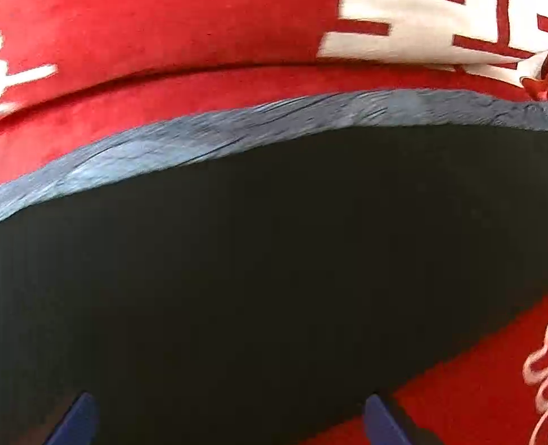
1. The point at (213, 25) and the point at (79, 277): which one is nearer to the camera?
1: the point at (213, 25)
2: the point at (79, 277)
2: the point at (79, 277)
2. The point at (443, 83) and the point at (490, 257): which one is nearer to the camera?
1: the point at (490, 257)
2: the point at (443, 83)
1: the point at (490, 257)
3. distance from the point at (79, 277) to the point at (213, 25)?
1: 4.0 in
2: 6.4 in
2: 6.4 in
4. What distance separates the point at (244, 193) from the camera?
1: 3.4 in
2: 7.1 in
2: 7.1 in
5. Estimate the camera's range to the point at (273, 168).
1: 7.5 in
2: 13.5 in
1: 7.5 in
